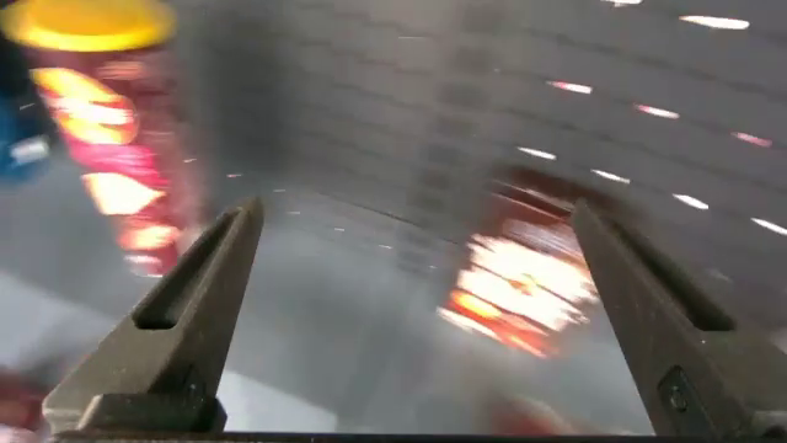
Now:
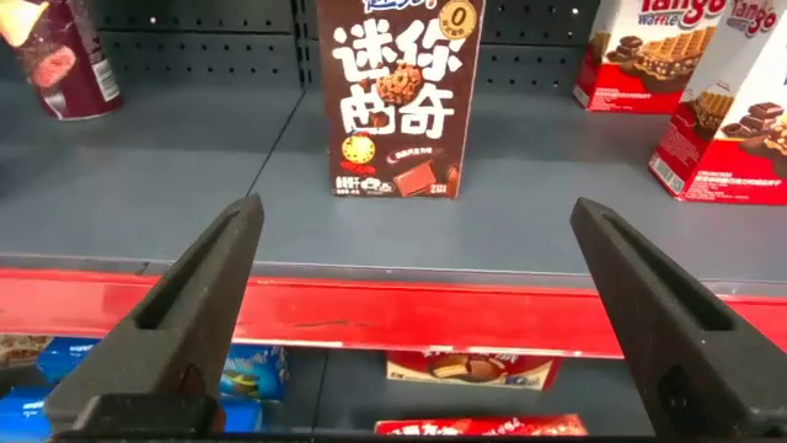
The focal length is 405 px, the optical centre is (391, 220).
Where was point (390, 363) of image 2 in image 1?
out of view
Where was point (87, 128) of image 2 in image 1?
hidden
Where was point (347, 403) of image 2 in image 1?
out of view
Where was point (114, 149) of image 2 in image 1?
hidden
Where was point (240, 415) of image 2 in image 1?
out of view
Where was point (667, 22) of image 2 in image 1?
out of view
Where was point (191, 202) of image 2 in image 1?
out of view
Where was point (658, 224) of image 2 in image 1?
out of view
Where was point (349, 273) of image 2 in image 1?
out of view
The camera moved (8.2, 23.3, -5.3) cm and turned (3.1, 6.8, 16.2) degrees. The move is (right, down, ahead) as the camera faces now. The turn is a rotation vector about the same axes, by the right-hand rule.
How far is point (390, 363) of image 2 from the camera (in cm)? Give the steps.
In image 1: out of view, so can't triangulate
Estimated depth ≈ 61.5 cm
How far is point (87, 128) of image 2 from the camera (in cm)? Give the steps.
In image 1: hidden, so can't triangulate
Estimated depth ≈ 37.5 cm
